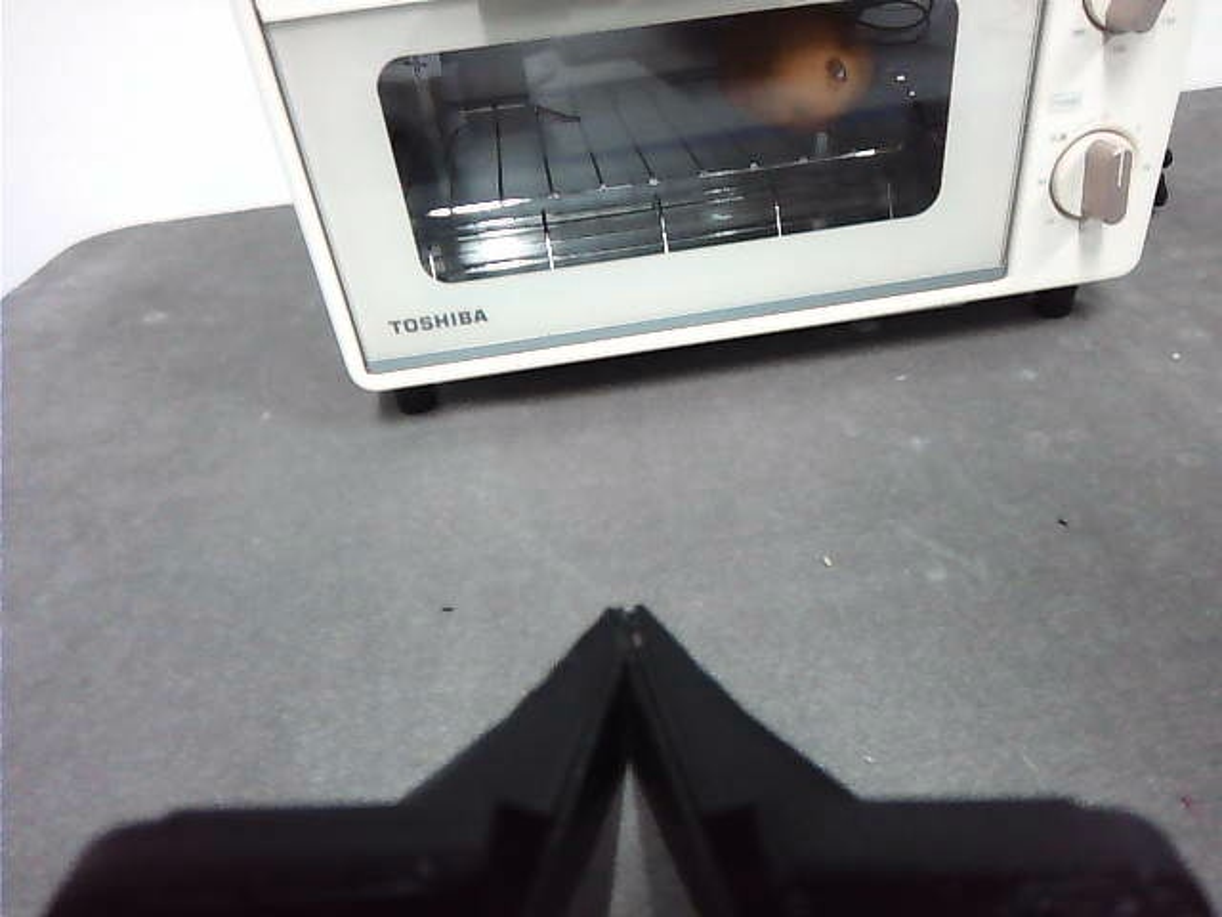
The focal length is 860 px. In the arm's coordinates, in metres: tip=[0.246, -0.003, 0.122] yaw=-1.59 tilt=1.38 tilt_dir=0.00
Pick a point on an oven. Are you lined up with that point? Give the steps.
Oven: pixel (688, 325)
Where the gripper would land, going straight down: below the image
Error right in the image ≈ 0.022 m
Error up in the image ≈ 0.266 m
Image right, in the arm's axes = (cos(yaw), sin(yaw)) = (cos(-1.59), sin(-1.59)) = (-0.019, -1.000)
Image up, in the arm's axes = (-sin(yaw), cos(yaw)) = (1.000, -0.019)
Move = error right * image right + error up * image up = 0.022 * (-0.019, -1.000) + 0.266 * (1.000, -0.019) = (0.266, -0.027) m
New position = tip + move = (0.246, -0.003) + (0.266, -0.027) = (0.512, -0.030) m
Distance to move = sqrt(0.266^2 + (-0.027)^2) = 0.267 m
Lined up (within 0.02 m)? 0.267 >= 0.02, so no
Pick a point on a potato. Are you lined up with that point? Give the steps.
Potato: pixel (800, 65)
Where the gripper would land, going straight down: below the image
Error right in the image ≈ 0.072 m
Error up in the image ≈ 0.279 m
Image right, in the arm's axes = (cos(yaw), sin(yaw)) = (cos(-1.59), sin(-1.59)) = (-0.019, -1.000)
Image up, in the arm's axes = (-sin(yaw), cos(yaw)) = (1.000, -0.019)
Move = error right * image right + error up * image up = 0.072 * (-0.019, -1.000) + 0.279 * (1.000, -0.019) = (0.278, -0.077) m
New position = tip + move = (0.246, -0.003) + (0.278, -0.077) = (0.524, -0.080) m
Distance to move = sqrt(0.278^2 + (-0.077)^2) = 0.288 m
Lined up (within 0.02 m)? 0.288 >= 0.02, so no
